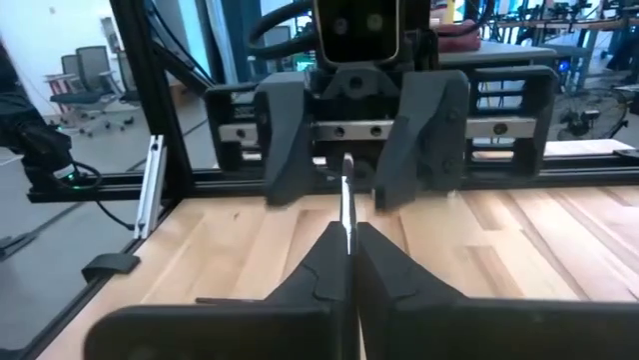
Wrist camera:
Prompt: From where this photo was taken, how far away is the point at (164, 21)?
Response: It's roughly 435 millimetres from the lens.

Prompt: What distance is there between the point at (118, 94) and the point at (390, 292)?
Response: Looks like 4963 millimetres.

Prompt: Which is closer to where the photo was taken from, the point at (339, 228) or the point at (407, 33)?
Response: The point at (339, 228), it seems.

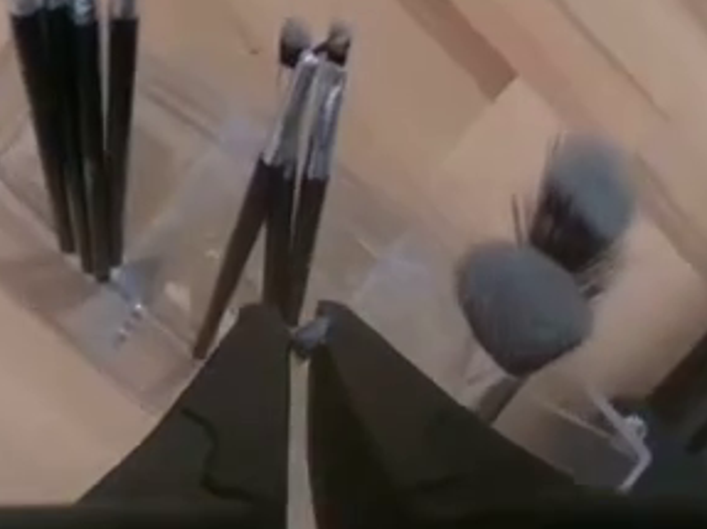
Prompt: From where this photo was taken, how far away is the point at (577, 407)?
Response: It's roughly 301 millimetres from the lens.

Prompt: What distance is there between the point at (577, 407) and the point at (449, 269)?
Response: Looks like 69 millimetres.

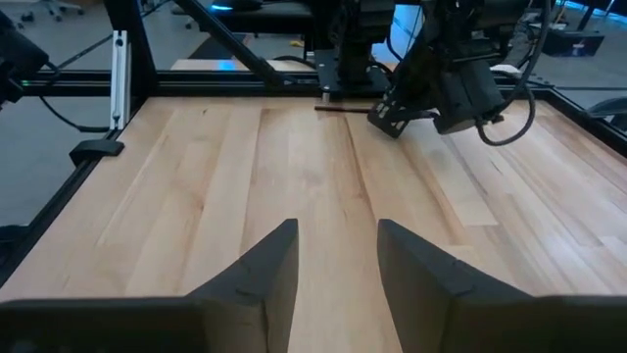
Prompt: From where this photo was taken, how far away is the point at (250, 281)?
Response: It's roughly 63 millimetres from the lens.

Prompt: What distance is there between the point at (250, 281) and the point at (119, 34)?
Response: Looks like 546 millimetres.

